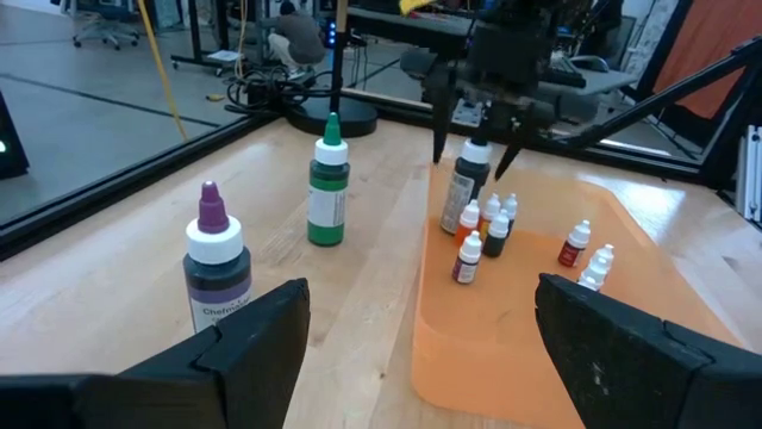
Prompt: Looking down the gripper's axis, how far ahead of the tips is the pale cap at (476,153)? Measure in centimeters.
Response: 26.2 centimeters

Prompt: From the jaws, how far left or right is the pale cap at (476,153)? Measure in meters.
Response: right by 0.075 meters

